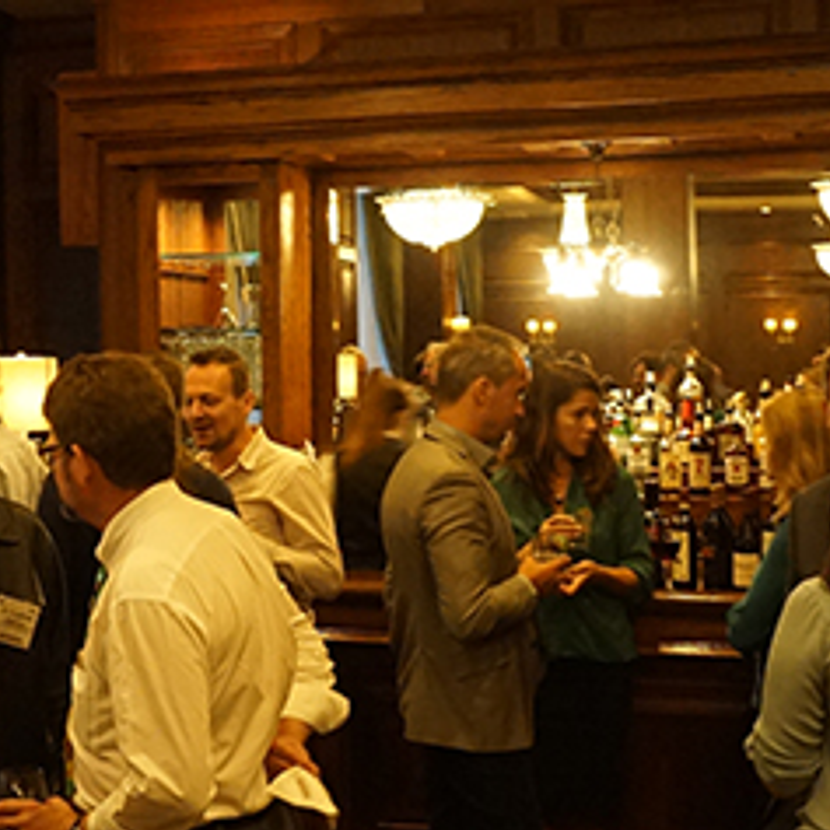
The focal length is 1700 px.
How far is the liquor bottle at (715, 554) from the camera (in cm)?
502.0
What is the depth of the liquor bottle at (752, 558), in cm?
496.5
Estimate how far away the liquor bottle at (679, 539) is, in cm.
502.3
